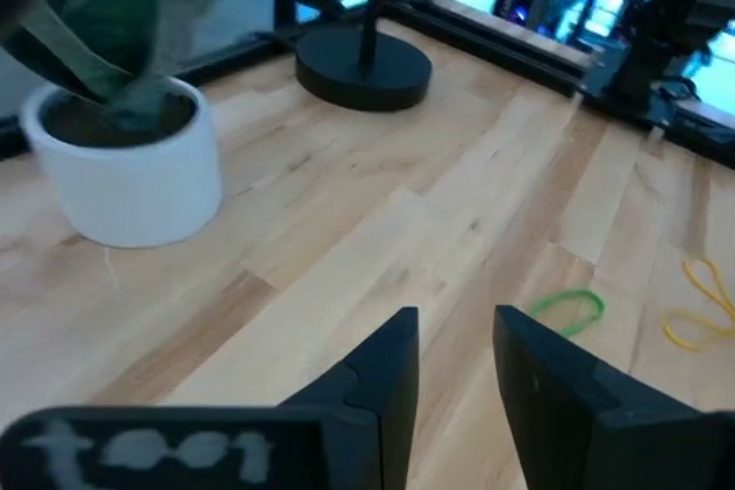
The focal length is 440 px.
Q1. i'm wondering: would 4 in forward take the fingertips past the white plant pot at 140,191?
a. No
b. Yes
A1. a

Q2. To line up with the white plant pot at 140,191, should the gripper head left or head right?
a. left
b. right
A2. a

